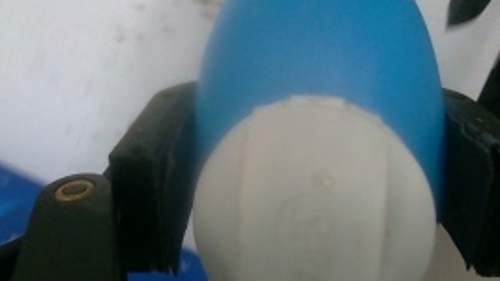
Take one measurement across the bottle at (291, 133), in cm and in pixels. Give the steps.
Real span: about 5.2 cm
Endpoints: (197, 133), (442, 133)
Span in the image = 442 - 197 = 245 px
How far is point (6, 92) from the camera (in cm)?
36.0
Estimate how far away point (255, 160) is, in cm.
6.4
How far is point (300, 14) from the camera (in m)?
0.082
